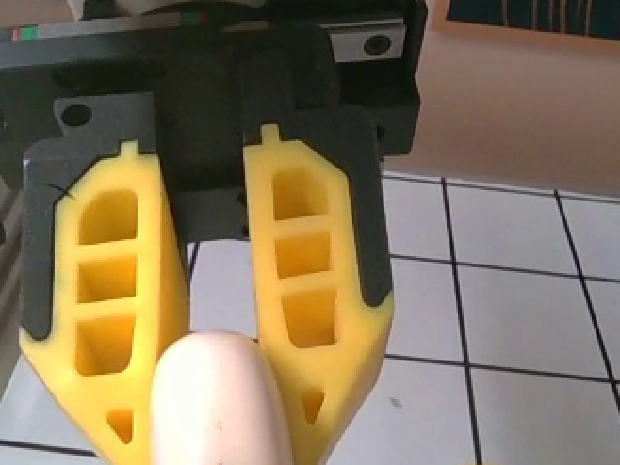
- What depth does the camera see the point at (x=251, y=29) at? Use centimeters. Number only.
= 16.0
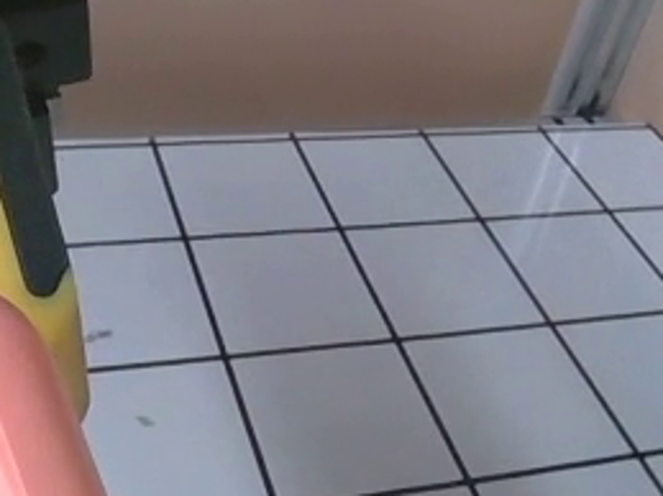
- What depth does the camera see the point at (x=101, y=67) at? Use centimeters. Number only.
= 72.0
